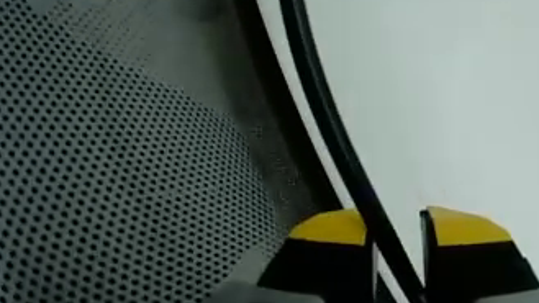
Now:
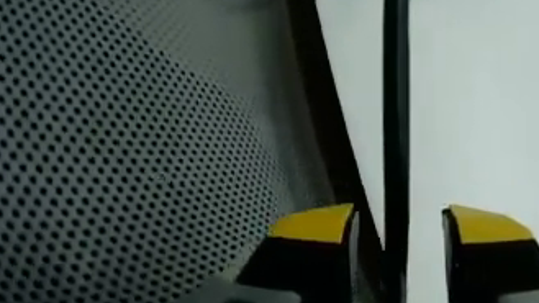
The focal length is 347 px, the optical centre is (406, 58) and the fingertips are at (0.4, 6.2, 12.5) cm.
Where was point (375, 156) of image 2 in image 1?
[320, 140]
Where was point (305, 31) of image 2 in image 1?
[253, 30]
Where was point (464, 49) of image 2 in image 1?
[404, 25]
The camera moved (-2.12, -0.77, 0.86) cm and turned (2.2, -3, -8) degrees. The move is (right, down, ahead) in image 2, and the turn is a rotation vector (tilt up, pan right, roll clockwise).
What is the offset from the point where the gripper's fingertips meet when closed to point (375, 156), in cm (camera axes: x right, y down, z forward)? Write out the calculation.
Same point in image 1: (320, 140)
Lens distortion: too large to triangulate
Estimated depth ≈ 17.4 cm
Right of the camera ≈ -1.6 cm
Down from the camera ≈ 5.1 cm
Offset = (right, down, depth) - fingertips = (-1.6, 5.1, 17.4) - (0.4, 6.2, 12.5) = (-2.0, -1.1, 4.9) cm
Between the fingers? no
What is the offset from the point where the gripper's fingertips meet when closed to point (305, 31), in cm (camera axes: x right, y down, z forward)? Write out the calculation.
Same point in image 1: (253, 30)
Lens distortion: too large to triangulate
Estimated depth ≈ 19.8 cm
Right of the camera ≈ -6.0 cm
Down from the camera ≈ -1.5 cm
Offset = (right, down, depth) - fingertips = (-6.0, -1.5, 19.8) - (0.4, 6.2, 12.5) = (-6.4, -7.7, 7.3) cm
Between the fingers? no
